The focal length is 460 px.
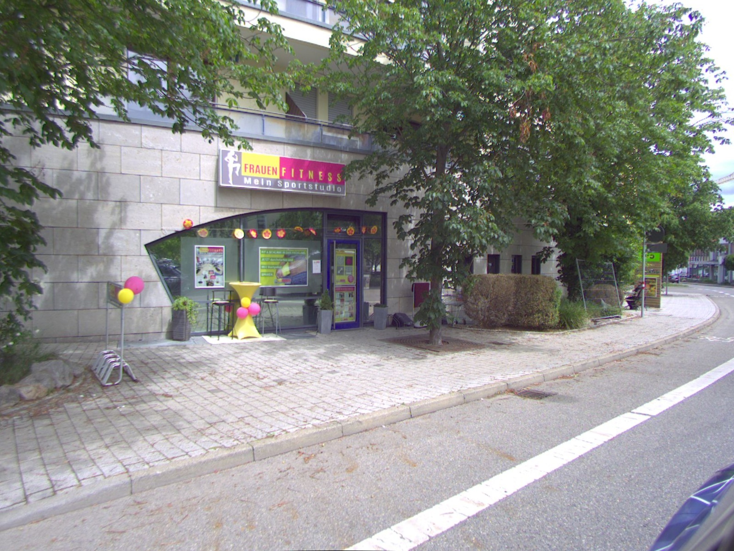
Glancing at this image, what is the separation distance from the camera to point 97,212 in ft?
27.7

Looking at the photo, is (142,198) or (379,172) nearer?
(142,198)

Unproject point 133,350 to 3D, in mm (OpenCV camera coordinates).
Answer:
(-4092, 1261, 7758)

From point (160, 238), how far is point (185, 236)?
50 centimetres

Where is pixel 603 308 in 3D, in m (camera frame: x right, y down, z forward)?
(7.48, 1.00, 14.98)

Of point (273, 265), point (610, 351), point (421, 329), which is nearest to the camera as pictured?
point (610, 351)

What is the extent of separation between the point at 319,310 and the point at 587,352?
5.59m

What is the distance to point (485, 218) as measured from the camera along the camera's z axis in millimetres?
9410

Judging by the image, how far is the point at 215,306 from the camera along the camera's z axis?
950 centimetres

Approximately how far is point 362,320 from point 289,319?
2.10m

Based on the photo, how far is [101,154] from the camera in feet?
27.7

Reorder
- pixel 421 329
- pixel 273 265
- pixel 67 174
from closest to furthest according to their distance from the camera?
pixel 67 174
pixel 273 265
pixel 421 329

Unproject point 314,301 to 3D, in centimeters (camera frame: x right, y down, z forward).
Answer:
(-130, 62, 1116)

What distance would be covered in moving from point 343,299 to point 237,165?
4031 mm

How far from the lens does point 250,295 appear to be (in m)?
9.56

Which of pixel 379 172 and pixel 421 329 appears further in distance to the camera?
pixel 421 329

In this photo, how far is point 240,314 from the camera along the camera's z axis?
30.5 ft

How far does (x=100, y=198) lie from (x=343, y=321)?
5963mm

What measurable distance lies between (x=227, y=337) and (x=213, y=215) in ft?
8.23

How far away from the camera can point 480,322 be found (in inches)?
500

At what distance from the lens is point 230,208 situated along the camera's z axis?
963 cm

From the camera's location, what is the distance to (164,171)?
352 inches

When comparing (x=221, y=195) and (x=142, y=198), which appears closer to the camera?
(x=142, y=198)
